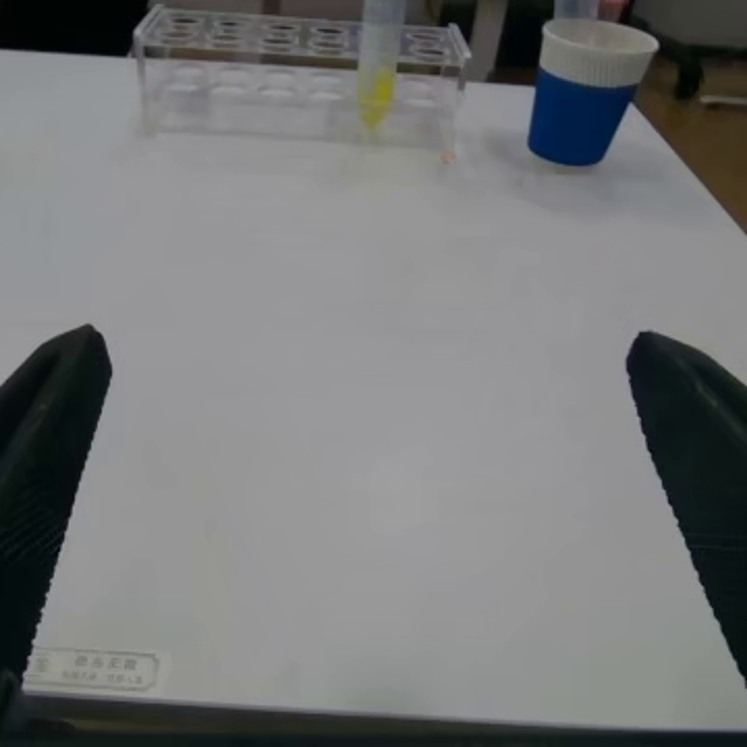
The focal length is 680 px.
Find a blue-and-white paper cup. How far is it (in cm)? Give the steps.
Position in the image: (598, 52)
Opposite edges: (538, 86), (630, 99)
Span in pixels = √((630 − 538)² + (99 − 86)²) = 93 px
True span ≈ 6.3 cm
Distance = focal length × true span ÷ span in pixels = 680 × 6.3 ÷ 93 = 46.1 cm
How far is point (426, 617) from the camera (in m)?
0.239
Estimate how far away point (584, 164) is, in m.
0.511
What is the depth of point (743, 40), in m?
3.155
